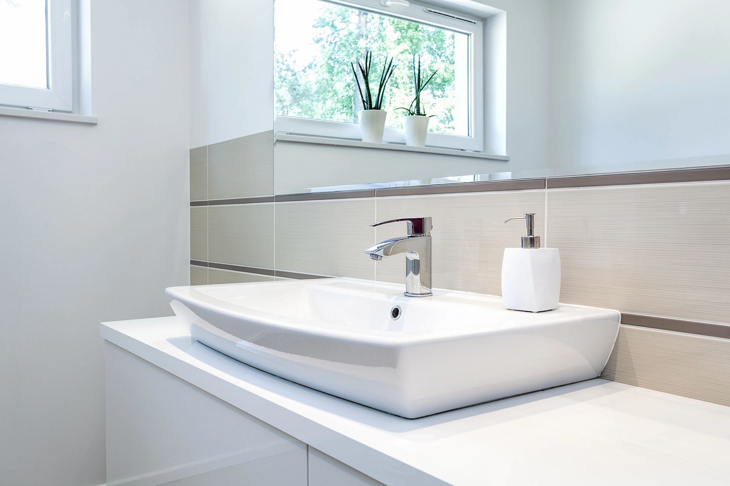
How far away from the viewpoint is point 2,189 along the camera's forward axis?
65.7 inches

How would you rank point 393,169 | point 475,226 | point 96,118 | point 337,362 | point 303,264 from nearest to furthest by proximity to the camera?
point 337,362
point 475,226
point 393,169
point 303,264
point 96,118

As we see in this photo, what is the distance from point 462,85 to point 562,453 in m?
0.75

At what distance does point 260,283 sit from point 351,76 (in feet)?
1.81

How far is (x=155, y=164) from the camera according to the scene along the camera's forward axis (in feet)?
6.47

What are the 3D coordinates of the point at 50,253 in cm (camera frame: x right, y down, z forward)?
(-98, 3, 176)

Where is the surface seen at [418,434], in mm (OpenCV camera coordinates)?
(53, 187, 551)

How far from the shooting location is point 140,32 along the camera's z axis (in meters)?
1.93

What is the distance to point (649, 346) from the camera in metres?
0.75

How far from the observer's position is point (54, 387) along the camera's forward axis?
1.77 m

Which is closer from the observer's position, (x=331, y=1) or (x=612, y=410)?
(x=612, y=410)

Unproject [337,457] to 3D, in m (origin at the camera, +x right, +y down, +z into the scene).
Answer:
(-0.03, 0.21, 0.55)

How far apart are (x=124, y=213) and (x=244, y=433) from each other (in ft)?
4.61

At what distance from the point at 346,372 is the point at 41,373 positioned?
4.98 ft

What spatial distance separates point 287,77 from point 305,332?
3.58ft

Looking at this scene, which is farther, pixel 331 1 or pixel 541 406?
pixel 331 1

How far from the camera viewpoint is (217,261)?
189 centimetres

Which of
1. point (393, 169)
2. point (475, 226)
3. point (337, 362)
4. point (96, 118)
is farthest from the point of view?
point (96, 118)

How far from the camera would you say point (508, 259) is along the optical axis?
2.67ft

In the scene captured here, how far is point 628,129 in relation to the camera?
2.60 feet

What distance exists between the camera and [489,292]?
0.98m

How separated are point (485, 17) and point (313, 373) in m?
0.74
